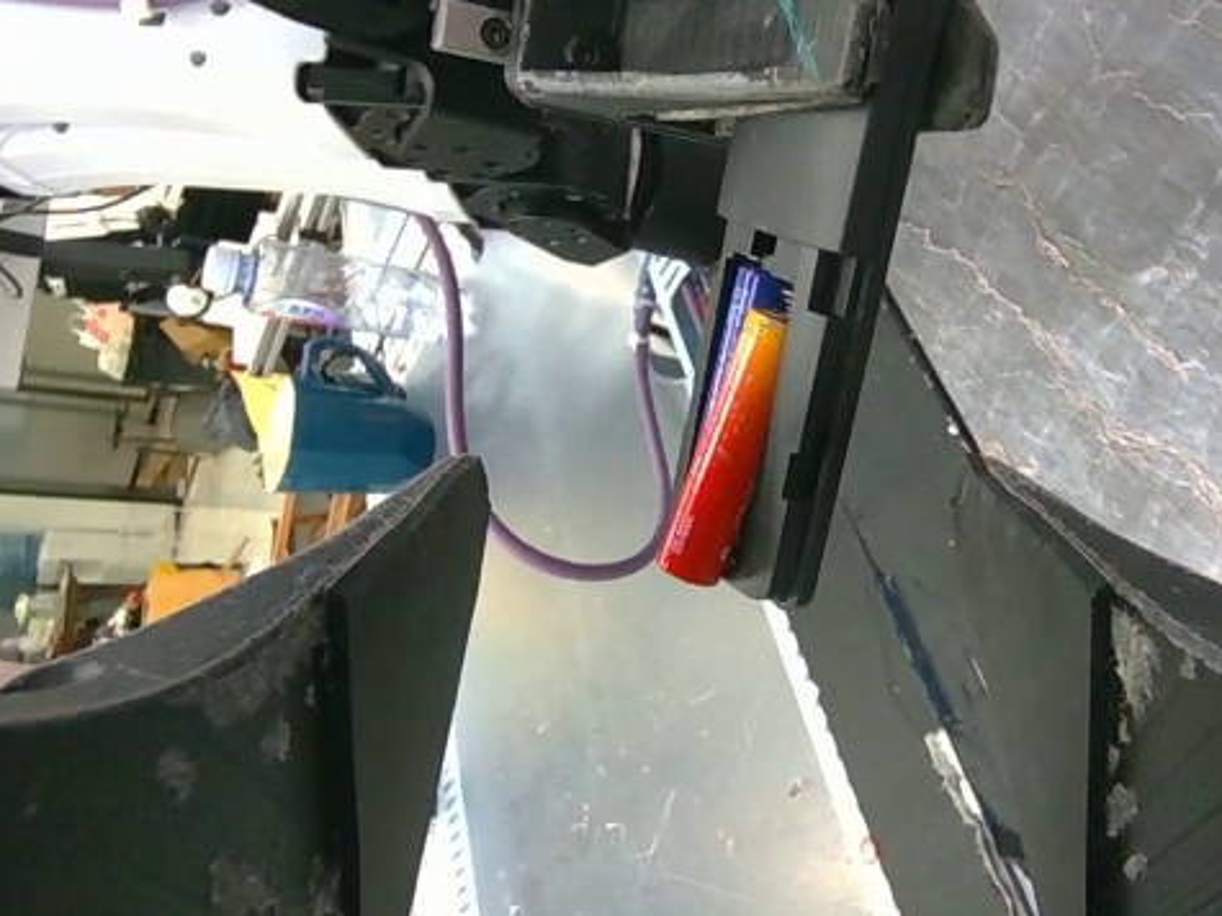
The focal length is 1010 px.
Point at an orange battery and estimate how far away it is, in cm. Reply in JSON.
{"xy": [726, 459], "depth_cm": 15.1}
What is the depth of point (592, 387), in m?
0.597
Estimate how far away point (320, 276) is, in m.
0.751
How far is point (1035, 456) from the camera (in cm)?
33.6
